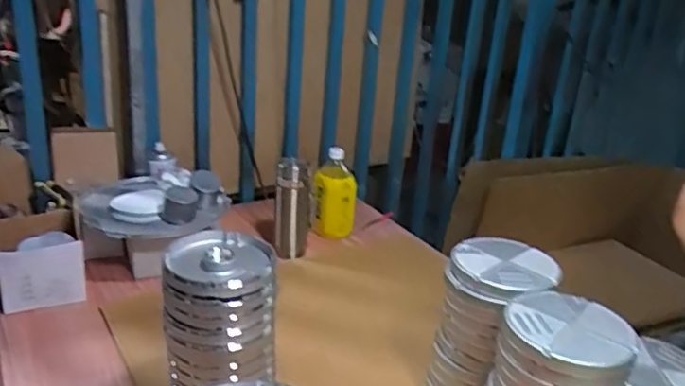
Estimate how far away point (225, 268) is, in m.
0.737
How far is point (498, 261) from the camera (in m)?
0.780
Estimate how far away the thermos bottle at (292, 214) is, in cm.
122.6
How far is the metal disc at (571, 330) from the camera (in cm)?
65.4
